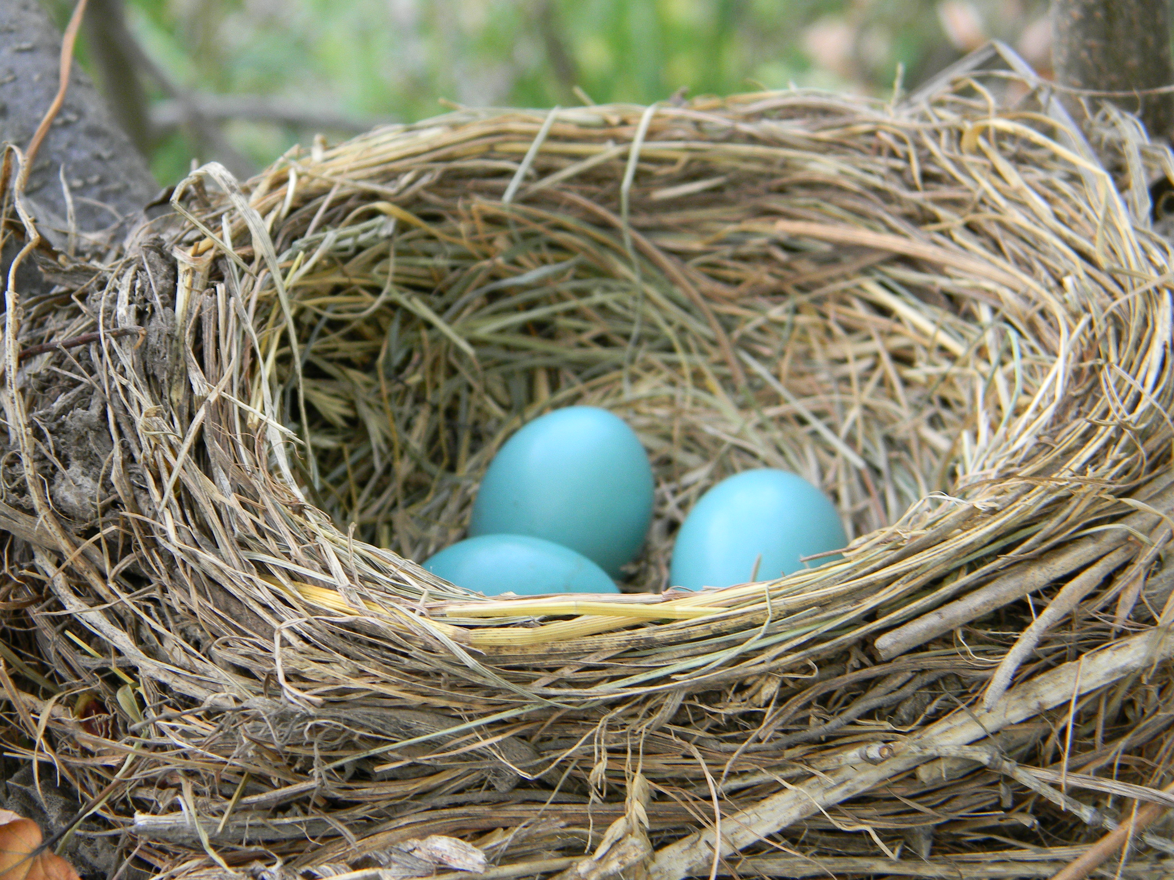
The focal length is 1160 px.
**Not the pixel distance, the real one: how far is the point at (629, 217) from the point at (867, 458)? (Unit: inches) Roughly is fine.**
That's roughly 2 inches.

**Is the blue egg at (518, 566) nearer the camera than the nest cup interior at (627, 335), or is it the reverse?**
The blue egg, I think.

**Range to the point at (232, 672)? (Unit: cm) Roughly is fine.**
12 centimetres from the camera.

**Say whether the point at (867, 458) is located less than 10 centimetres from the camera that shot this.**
No

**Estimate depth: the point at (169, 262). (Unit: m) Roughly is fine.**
It's about 0.14 metres away.

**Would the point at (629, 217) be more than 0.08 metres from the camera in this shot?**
Yes

